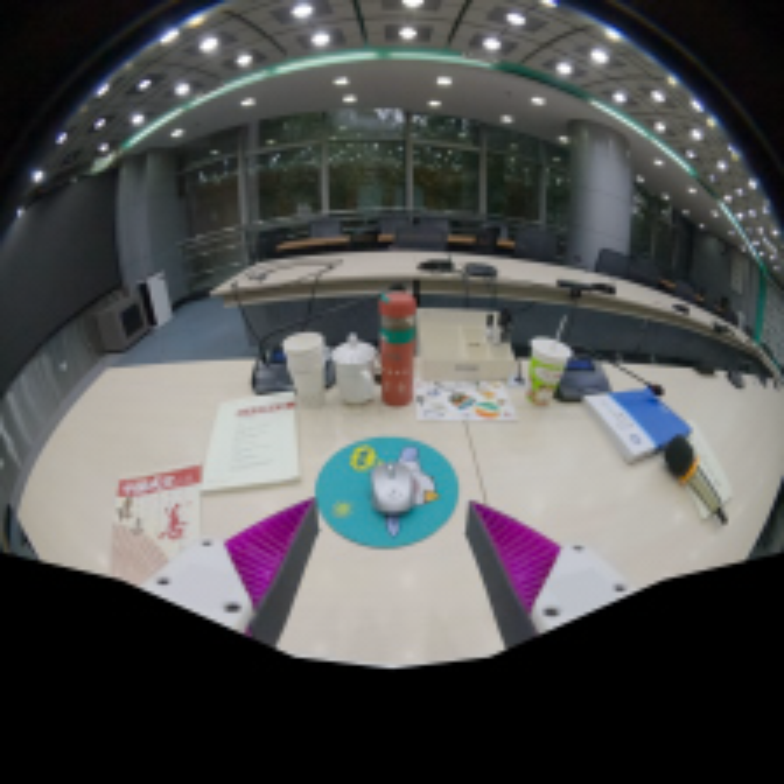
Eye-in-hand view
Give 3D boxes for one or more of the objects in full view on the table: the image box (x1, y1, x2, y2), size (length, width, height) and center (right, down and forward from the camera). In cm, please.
teal round mouse pad: [315, 438, 458, 550]; [20.6, 20.6, 3.3]; [-0.7, 13.4, 45.1] cm

